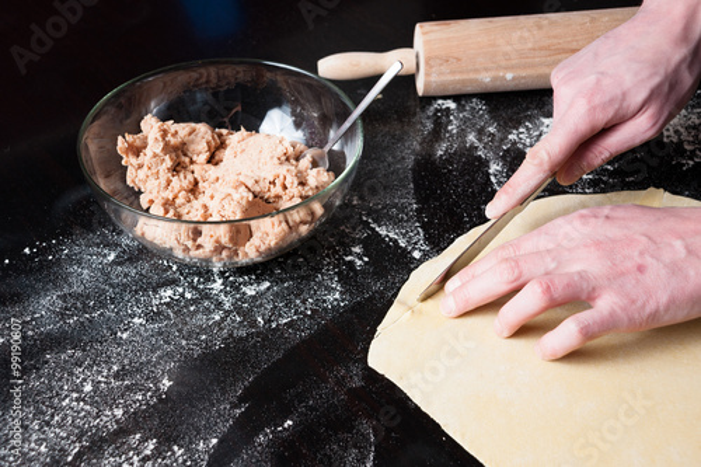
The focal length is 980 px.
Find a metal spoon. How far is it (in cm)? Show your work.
Location: (351, 119)
Opposite edges: (314, 161), (400, 62)
Size in the image = √((400 - 314)² + (161 - 62)²) = 131 px
Actual size ≈ 10.9 cm
Depth = focal length · actual size / size in the image = 980 · 10.9 / 131 = 81.5 cm
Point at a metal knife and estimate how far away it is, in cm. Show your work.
Location: (478, 244)
Opposite edges: (419, 300), (553, 177)
Size in the image = √((553 - 419)² + (300 - 177)²) = 182 px
Actual size ≈ 13.7 cm
Depth = focal length · actual size / size in the image = 980 · 13.7 / 182 = 73.8 cm
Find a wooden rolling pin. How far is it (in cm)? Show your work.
Location: (484, 52)
Opposite edges: (321, 75), (635, 10)
Size in the image = √((635 - 321)² + (75 - 10)²) = 321 px
Actual size ≈ 29.6 cm
Depth = focal length · actual size / size in the image = 980 · 29.6 / 321 = 90.4 cm
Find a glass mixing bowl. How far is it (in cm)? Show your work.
Location: (222, 110)
Opposite edges: (82, 166), (362, 138)
Size in the image = √((362 - 82)² + (166 - 138)²) = 281 px
Actual size ≈ 23.6 cm
Depth = focal length · actual size / size in the image = 980 · 23.6 / 281 = 82.3 cm
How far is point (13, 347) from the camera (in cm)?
71.6
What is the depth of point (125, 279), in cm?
75.9
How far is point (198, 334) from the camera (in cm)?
72.2
